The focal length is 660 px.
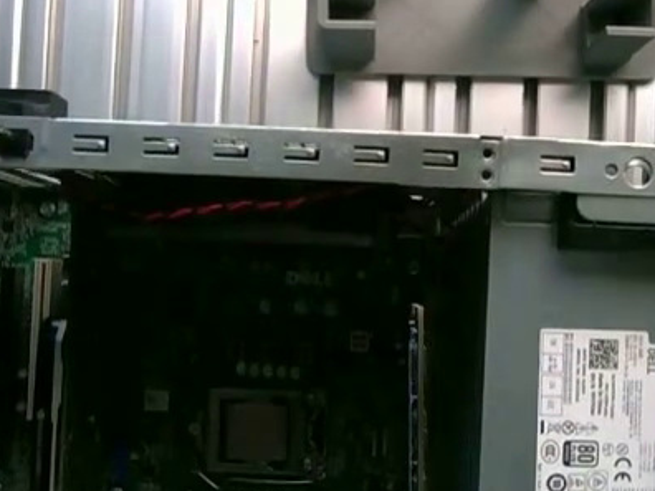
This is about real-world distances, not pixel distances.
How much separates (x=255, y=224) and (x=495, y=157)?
0.082 metres

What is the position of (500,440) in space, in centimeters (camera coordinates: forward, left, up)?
(21.7, -5.9, -6.7)

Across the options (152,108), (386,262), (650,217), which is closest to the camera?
(650,217)

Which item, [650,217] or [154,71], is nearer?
[650,217]

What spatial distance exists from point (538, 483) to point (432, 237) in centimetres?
16.9

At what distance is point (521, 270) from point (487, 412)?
0.050 m

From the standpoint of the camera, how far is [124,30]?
39.3cm

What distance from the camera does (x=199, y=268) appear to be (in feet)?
1.210

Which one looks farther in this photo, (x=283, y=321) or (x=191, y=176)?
(x=283, y=321)

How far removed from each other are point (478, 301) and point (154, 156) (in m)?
0.121

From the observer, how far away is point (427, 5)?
0.380 m

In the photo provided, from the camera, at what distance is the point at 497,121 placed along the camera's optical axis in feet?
1.238

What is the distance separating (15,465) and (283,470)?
148 millimetres

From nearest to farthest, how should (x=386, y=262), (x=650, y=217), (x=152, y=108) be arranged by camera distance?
1. (x=650, y=217)
2. (x=386, y=262)
3. (x=152, y=108)

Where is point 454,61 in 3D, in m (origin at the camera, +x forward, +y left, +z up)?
(0.377, -0.073, 0.105)

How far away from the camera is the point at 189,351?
36.5 centimetres

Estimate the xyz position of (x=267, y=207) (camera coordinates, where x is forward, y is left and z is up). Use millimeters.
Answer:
(218, 19, 12)

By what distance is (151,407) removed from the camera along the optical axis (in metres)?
0.365

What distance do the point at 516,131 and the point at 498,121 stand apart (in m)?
0.012

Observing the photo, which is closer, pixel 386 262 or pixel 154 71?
pixel 386 262

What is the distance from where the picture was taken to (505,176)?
0.209 metres

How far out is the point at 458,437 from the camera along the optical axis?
0.880ft

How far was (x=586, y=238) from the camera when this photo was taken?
21.4 centimetres
